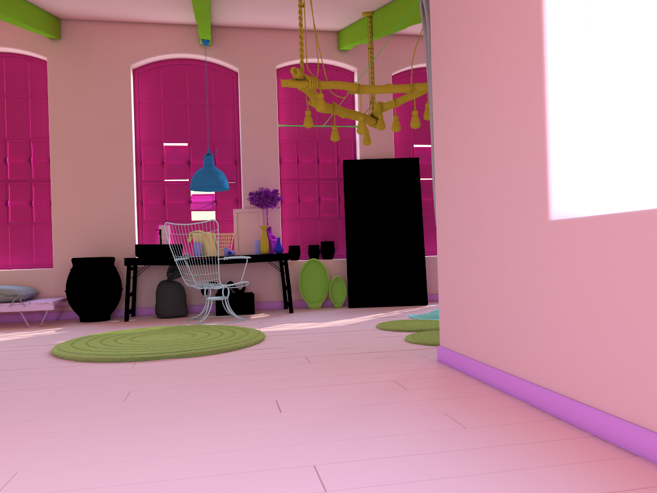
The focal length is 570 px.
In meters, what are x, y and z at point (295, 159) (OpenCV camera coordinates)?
(-0.50, -1.42, 8.65)

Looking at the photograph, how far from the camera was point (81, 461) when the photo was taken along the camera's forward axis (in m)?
2.28

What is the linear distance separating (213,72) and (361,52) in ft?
7.34

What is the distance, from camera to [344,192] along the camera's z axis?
27.8ft

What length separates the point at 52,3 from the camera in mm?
6560

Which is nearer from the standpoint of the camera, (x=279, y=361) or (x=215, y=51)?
(x=279, y=361)

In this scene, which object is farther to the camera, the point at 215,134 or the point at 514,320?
the point at 215,134

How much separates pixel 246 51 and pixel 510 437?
23.8 feet

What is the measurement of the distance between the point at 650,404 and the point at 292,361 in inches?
103

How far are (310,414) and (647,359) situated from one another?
5.00 ft

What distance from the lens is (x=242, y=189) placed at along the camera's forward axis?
8286 millimetres

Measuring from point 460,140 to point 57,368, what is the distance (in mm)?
3351

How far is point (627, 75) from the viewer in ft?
9.43

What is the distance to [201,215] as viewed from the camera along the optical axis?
12.3 metres

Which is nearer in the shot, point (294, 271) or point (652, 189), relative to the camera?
point (652, 189)

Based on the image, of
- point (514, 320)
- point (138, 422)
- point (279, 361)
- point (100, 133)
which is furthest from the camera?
point (100, 133)

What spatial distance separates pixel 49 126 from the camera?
778cm

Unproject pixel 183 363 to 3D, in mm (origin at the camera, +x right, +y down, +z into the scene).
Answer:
(-1099, 836, 4304)

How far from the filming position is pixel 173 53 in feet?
26.6

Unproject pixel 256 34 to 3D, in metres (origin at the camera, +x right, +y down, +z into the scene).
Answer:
(-1.05, -3.19, 8.33)

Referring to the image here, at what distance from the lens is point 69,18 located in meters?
7.73

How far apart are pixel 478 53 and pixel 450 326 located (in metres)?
1.76

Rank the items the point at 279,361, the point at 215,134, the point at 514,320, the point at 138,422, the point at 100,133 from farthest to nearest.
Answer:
the point at 215,134 > the point at 100,133 > the point at 279,361 > the point at 514,320 > the point at 138,422
